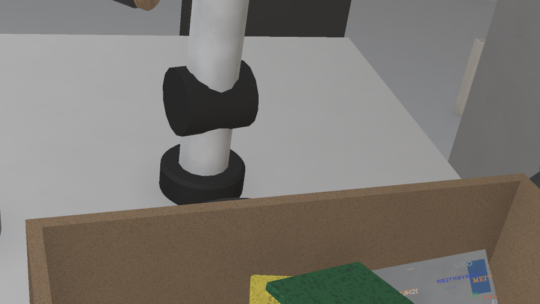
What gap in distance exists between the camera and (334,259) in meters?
0.605

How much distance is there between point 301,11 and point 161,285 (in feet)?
4.491

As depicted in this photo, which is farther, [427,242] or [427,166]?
[427,166]

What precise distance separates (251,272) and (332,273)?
0.278 ft

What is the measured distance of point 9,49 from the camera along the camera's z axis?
3.506 ft

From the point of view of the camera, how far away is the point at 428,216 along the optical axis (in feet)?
2.010

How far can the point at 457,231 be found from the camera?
2.083 ft

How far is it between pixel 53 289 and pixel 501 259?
1.229ft

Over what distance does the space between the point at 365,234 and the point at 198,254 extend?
0.137 m

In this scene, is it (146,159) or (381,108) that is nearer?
(146,159)

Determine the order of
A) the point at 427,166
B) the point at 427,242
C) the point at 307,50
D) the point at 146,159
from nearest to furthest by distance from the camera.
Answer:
the point at 427,242, the point at 146,159, the point at 427,166, the point at 307,50

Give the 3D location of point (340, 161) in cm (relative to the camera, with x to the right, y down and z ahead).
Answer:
(8.7, 1.2, 93.4)

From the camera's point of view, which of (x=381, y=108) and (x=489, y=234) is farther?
(x=381, y=108)

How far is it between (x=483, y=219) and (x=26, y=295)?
1.332ft

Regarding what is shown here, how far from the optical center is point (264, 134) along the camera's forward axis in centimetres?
96.5

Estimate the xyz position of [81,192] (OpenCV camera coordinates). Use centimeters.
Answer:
(-20.2, 4.4, 81.3)

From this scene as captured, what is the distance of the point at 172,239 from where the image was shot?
1.769ft

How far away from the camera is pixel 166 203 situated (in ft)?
2.678

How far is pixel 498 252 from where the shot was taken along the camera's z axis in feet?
2.164

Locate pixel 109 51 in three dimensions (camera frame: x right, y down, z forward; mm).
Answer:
(-234, -146, 1104)

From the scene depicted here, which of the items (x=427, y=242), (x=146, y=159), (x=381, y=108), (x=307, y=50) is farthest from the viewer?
(x=307, y=50)

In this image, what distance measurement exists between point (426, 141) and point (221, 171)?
323mm

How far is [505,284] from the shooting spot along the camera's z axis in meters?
0.653
